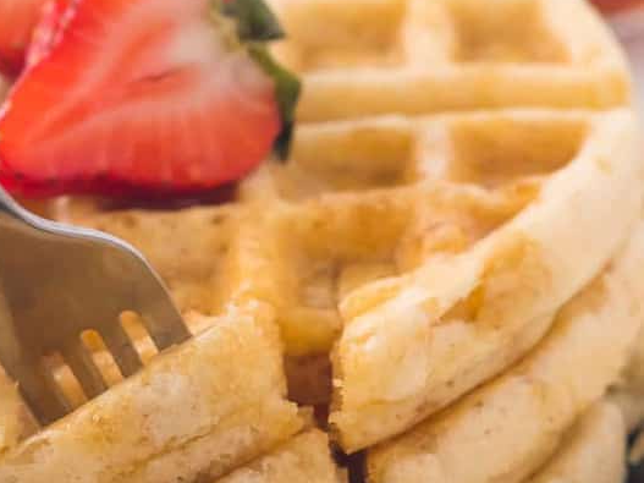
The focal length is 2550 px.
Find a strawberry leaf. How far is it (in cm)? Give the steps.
Pixel: (282, 95)
Opposite edges: (263, 45), (285, 159)
Span in pixels = sqrt((285 - 263)**2 + (159 - 45)**2) = 116 px
Actual span ~ 2.2 cm
Depth = focal length * actual span / span in pixels = 2550 * 2.2 / 116 = 48.4 cm
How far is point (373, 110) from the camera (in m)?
0.505
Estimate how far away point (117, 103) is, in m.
0.468
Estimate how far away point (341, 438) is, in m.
0.446
